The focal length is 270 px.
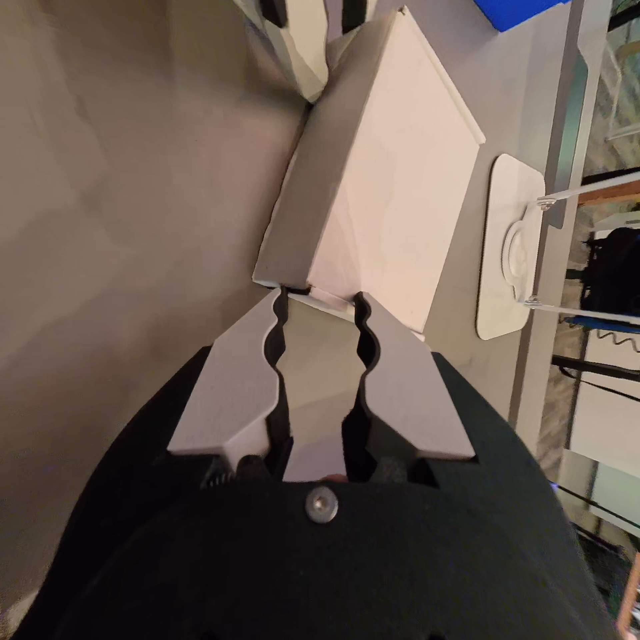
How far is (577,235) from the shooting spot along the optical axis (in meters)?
2.74

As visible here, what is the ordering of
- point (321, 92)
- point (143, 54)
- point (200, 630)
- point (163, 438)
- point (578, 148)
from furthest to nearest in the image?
point (578, 148) > point (321, 92) > point (143, 54) > point (163, 438) > point (200, 630)

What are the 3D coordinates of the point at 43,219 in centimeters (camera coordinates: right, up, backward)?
(-11.6, 4.2, -11.2)

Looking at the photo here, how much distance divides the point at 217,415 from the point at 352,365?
0.553ft

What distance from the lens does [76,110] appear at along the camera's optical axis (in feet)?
0.37

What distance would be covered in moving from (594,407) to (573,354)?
77.9 cm

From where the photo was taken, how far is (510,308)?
15.31 inches

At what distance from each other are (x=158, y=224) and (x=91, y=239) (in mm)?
29

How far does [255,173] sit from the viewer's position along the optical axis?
160mm

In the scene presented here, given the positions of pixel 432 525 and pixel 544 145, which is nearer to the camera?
pixel 432 525

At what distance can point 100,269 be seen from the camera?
0.13 metres

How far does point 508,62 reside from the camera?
298mm

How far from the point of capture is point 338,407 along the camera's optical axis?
226 millimetres

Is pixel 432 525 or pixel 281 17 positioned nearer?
pixel 432 525

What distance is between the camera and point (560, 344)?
9.904 ft

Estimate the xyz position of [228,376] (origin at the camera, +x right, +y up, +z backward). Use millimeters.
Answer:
(-28, -17, -82)

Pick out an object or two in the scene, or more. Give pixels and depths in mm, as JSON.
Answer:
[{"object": "box", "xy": [381, 207], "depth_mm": 148}]

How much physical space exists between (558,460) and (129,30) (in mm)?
5279
